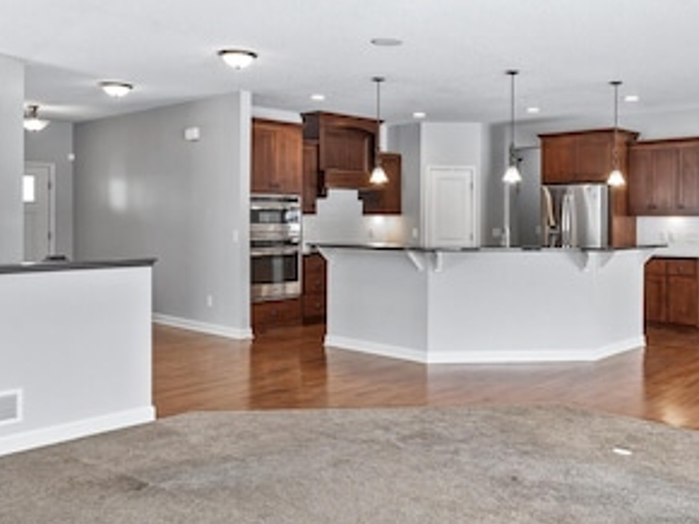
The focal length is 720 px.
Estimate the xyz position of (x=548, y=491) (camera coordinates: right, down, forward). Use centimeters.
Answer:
(97, 110, 342)

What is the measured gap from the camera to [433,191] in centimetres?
999

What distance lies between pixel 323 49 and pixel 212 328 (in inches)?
156

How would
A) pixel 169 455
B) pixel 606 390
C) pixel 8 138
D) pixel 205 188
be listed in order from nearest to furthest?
pixel 169 455
pixel 606 390
pixel 8 138
pixel 205 188

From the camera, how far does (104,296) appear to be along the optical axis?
15.7 feet

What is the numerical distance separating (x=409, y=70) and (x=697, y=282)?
4360 millimetres

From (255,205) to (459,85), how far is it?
2781 millimetres

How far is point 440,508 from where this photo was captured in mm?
3298

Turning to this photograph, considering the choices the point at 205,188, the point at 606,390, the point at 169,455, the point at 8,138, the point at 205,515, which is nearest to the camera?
the point at 205,515

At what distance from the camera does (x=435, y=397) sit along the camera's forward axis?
531 cm

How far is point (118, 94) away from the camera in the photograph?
7.90 metres

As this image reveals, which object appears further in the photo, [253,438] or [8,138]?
[8,138]

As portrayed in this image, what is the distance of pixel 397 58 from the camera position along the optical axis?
5.99m

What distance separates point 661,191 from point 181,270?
5.92 metres

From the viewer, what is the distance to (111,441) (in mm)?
4578

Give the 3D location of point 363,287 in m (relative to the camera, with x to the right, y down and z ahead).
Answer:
(0.18, 0.24, 7.24)

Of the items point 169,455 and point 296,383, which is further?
point 296,383

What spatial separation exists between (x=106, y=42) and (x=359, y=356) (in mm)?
3422

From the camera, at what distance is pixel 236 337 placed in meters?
8.22

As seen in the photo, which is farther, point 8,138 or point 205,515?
point 8,138

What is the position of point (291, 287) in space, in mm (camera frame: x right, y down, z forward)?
(-629, 285, 8948)

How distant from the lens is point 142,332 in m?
4.98

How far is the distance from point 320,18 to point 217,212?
388 centimetres
